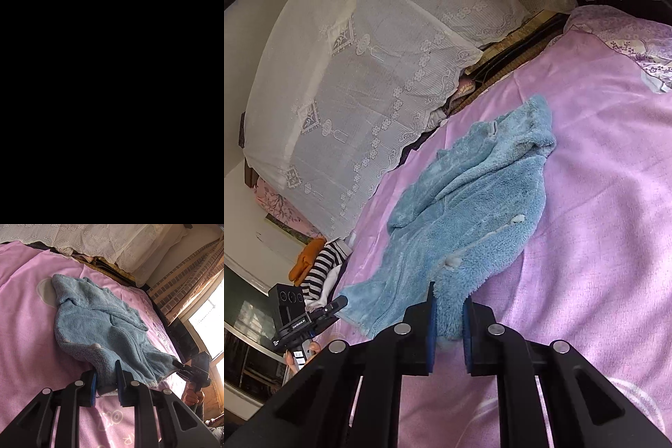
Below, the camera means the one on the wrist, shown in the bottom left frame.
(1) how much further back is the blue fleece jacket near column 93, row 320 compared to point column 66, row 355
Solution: ~80 mm
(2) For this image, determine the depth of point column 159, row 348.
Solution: ~465 mm
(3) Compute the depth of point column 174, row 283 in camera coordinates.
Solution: ~726 mm
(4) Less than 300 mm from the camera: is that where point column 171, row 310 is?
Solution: no
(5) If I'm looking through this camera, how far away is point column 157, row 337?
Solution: ~557 mm
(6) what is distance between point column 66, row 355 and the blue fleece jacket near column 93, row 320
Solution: ~111 mm
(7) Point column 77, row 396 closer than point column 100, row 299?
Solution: yes
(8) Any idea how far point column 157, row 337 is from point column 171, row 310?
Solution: ~303 mm
